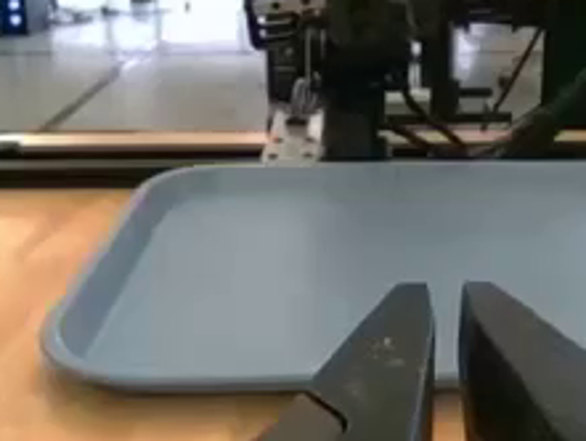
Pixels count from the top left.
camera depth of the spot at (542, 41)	39.1 inches
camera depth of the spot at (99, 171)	30.7 inches
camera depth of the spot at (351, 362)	3.2 inches
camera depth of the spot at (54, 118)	160.8 inches
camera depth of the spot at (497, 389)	3.4 inches
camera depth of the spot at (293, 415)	2.8 inches
